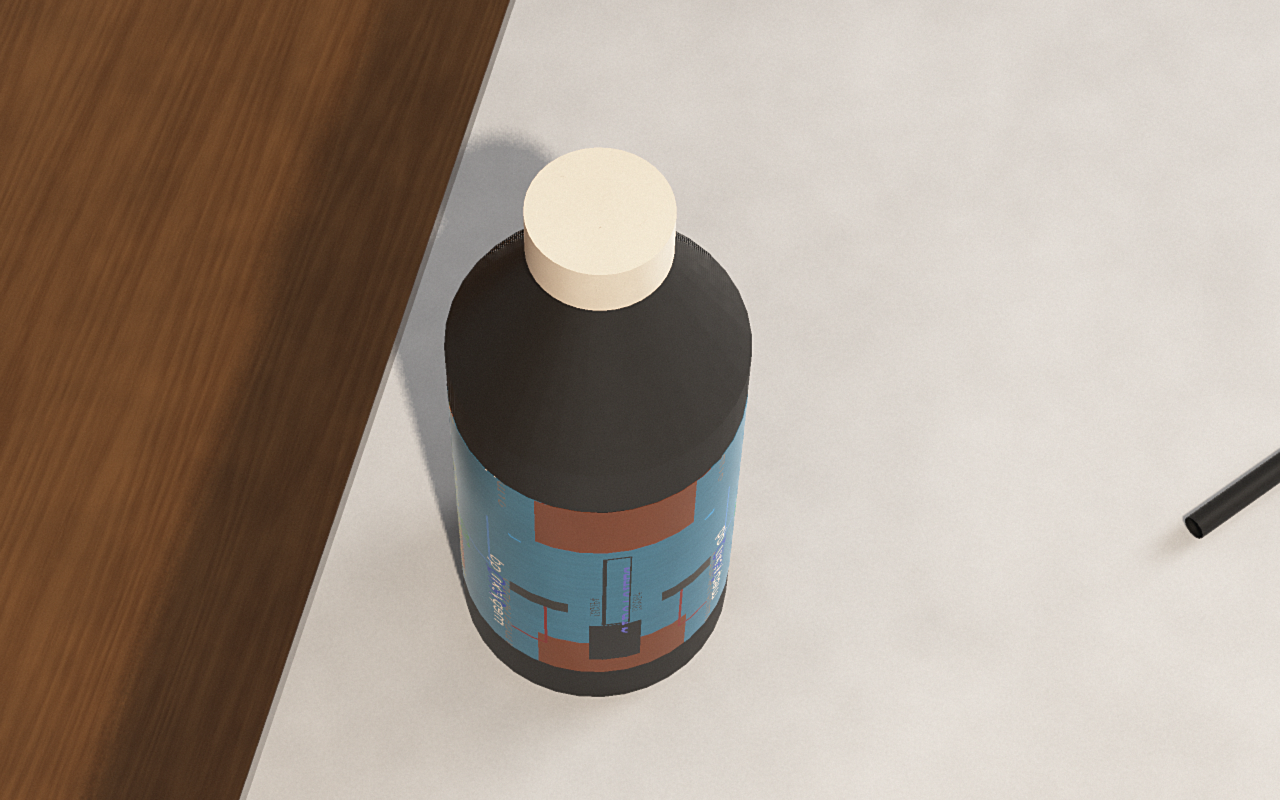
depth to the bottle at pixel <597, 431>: 550 mm
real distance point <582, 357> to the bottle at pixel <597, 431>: 17 mm
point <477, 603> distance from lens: 644 mm
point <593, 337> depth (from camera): 540 mm
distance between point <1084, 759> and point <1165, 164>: 177 mm
